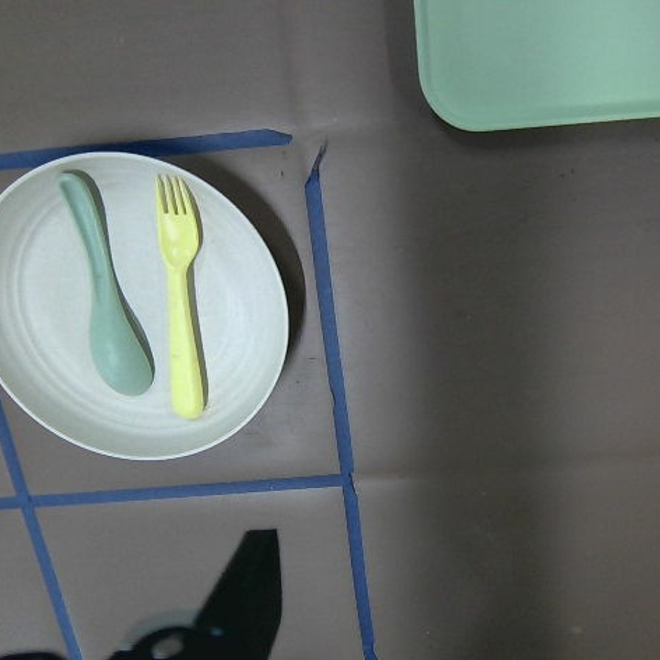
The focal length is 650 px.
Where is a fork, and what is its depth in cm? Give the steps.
Pixel: (178, 224)
Edges: (175, 177), (190, 418)
Size in pixels = √((190 − 175)² + (418 − 177)²) = 241 px
Actual size ≈ 16.1 cm
Distance = focal length × actual size ÷ size in pixels = 650 × 16.1 ÷ 241 = 43.4 cm
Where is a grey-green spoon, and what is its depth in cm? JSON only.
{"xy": [119, 348], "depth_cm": 43.6}
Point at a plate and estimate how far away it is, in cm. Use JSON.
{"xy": [30, 290], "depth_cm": 43.2}
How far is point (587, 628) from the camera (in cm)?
52.2
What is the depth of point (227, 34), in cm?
38.1
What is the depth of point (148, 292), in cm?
43.2
